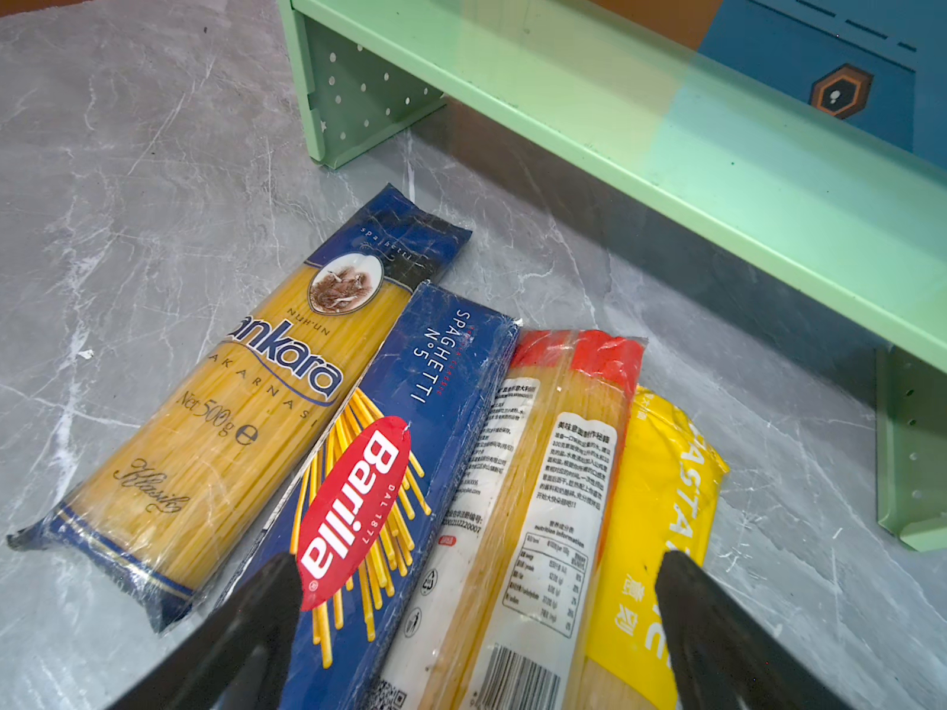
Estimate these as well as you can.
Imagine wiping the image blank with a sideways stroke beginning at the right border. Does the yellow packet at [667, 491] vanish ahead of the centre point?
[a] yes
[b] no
[a]
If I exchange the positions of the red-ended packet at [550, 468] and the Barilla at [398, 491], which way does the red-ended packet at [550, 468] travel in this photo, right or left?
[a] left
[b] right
[a]
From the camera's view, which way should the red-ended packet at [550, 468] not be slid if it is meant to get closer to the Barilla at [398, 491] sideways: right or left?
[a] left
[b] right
[b]
